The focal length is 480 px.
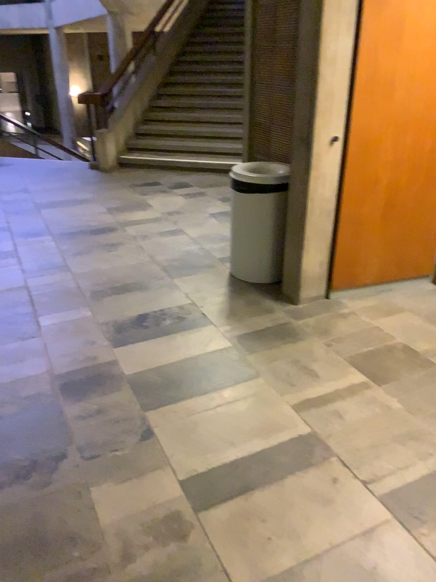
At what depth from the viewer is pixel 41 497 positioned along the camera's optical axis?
66.9 inches

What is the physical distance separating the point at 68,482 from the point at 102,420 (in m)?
0.33

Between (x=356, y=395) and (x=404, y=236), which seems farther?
(x=404, y=236)

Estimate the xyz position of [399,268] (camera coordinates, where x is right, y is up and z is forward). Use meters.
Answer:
(1.17, 0.10, 3.09)

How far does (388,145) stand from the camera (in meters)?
2.69

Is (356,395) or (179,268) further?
(179,268)

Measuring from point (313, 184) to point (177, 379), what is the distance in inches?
51.3

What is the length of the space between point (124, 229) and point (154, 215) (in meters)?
0.45

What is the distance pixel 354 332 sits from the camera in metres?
2.73

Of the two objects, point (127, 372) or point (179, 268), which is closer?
point (127, 372)

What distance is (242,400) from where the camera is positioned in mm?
2193

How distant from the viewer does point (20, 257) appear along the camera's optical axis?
12.2 feet

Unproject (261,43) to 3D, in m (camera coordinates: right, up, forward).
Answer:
(0.31, 1.70, 3.38)

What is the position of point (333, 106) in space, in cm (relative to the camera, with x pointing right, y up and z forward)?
(61, 93, 252)

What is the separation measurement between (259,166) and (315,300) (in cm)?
105

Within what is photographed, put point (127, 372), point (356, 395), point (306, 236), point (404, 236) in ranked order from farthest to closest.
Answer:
point (404, 236)
point (306, 236)
point (127, 372)
point (356, 395)

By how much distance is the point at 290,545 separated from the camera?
154 cm

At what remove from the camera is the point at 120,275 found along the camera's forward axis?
11.2ft

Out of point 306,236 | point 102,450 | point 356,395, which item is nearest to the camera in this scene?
point 102,450

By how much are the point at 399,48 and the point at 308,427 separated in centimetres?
195

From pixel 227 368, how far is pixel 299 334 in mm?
526

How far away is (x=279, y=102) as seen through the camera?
344cm

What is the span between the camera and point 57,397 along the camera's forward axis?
220cm
